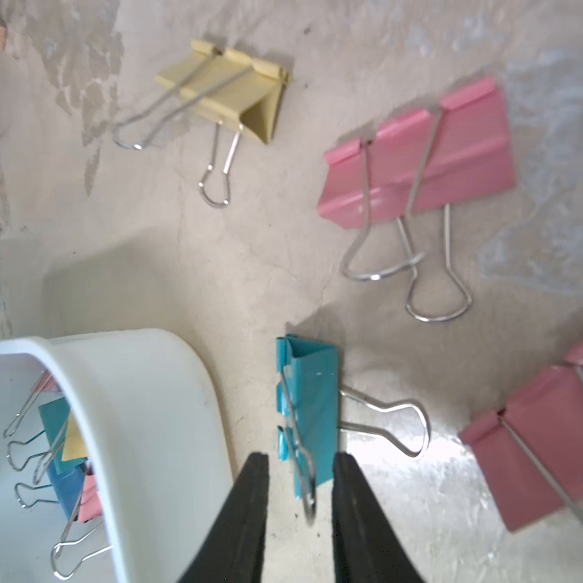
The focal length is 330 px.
Which is closer, the teal clip @ <311, 404> or the yellow clip @ <228, 91>, to the gripper fingertips? Answer in a sentence.
The closer one is the teal clip.
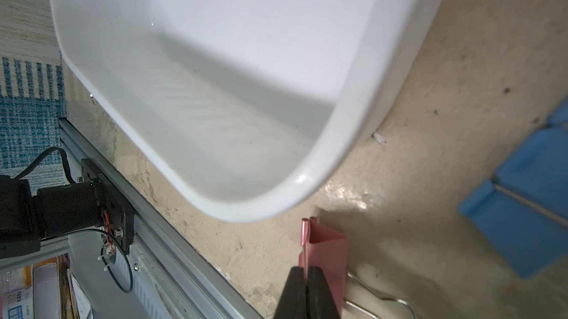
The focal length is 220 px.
Which is closer, the pink clip @ <326, 250> or the metal rail @ <175, 239>, to the gripper fingertips? Answer in a sentence.
The closer one is the pink clip.
